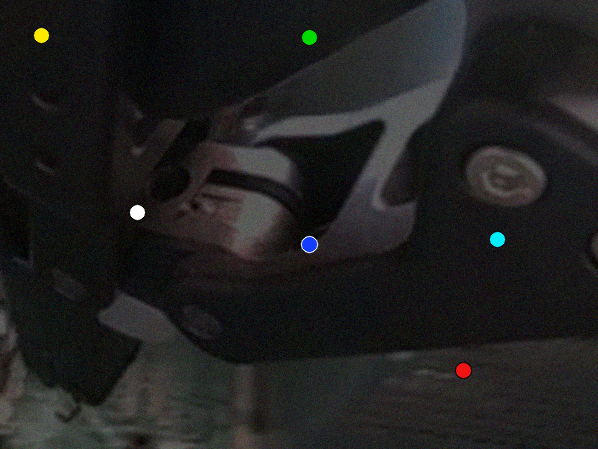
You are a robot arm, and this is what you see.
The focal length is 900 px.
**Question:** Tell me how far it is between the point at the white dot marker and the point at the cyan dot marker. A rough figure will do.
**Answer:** 5 centimetres

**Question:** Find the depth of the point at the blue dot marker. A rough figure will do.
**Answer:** 11 centimetres

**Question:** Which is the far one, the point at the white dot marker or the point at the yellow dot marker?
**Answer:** the point at the white dot marker

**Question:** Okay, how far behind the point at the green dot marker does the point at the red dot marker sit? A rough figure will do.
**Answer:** 9 centimetres

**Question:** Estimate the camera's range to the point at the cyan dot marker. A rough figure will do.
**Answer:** 8 centimetres

